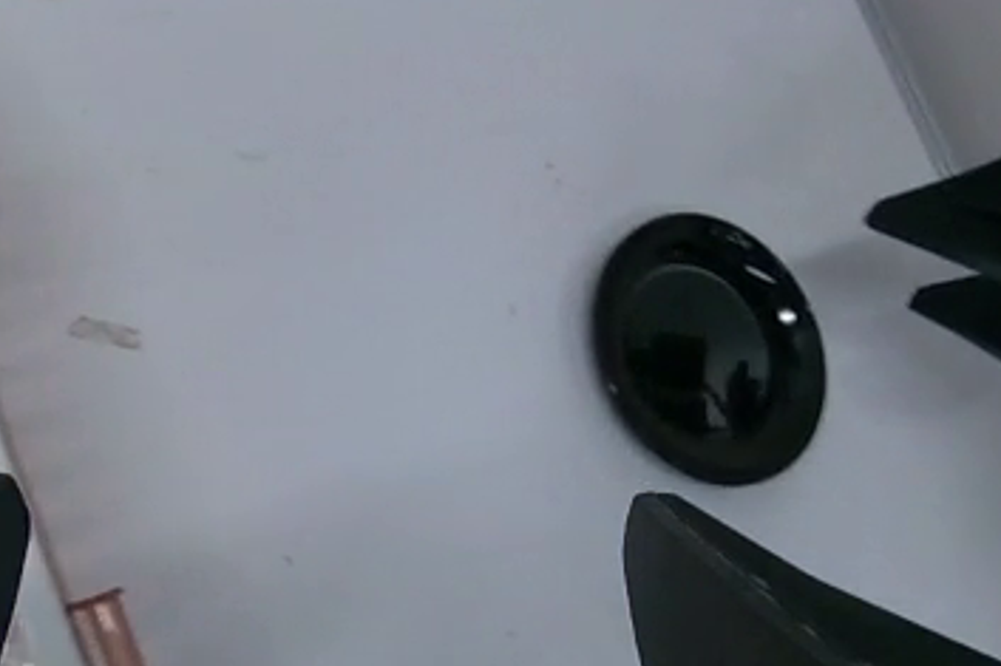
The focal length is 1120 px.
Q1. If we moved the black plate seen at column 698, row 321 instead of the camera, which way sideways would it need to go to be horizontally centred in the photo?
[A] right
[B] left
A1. B

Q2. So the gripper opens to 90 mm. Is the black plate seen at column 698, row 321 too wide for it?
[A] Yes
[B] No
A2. A

